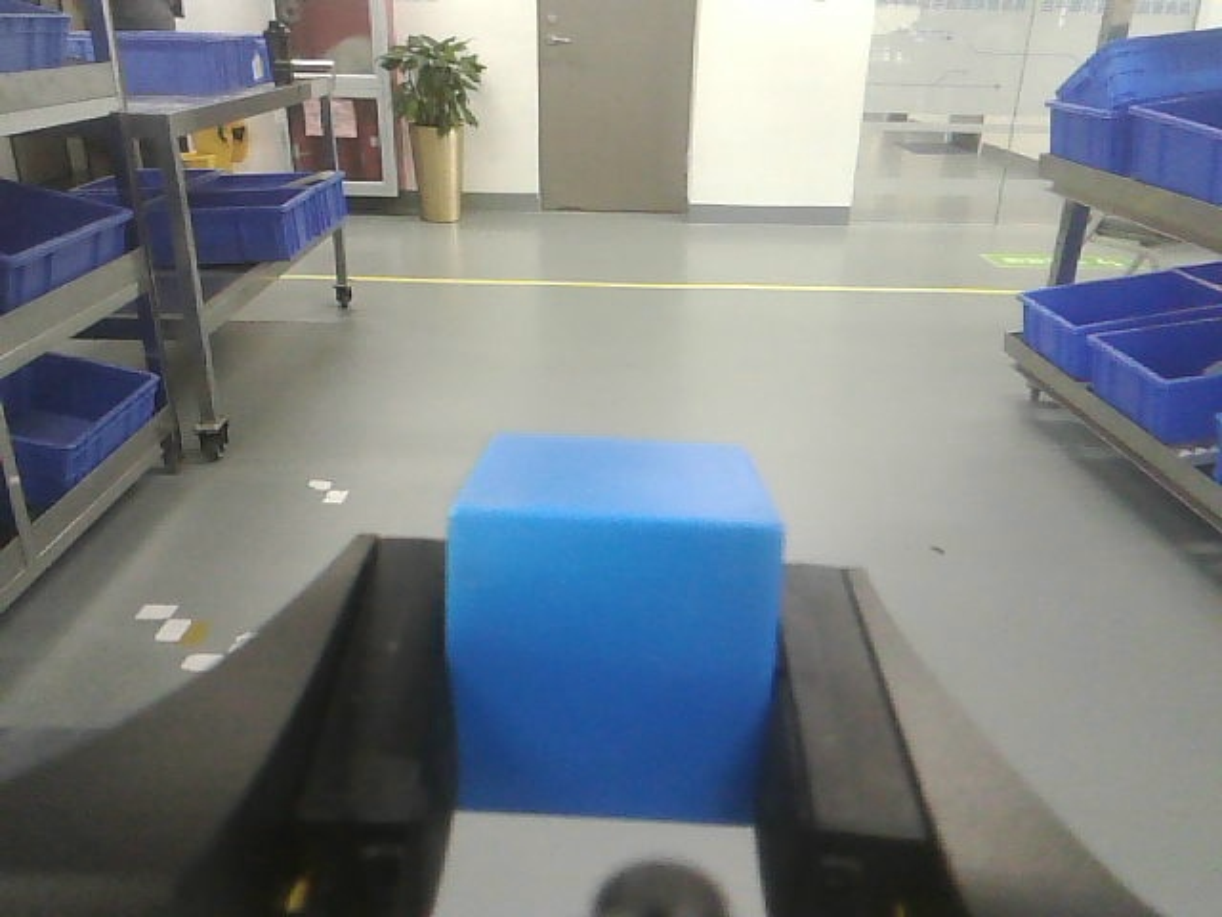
<question>From this photo, how wide is the blue block seen at [613, 593]?</question>
<answer>32 millimetres</answer>
<question>Compute the depth of the blue block seen at [613, 593] in camera coordinates.</question>
<answer>90 millimetres</answer>
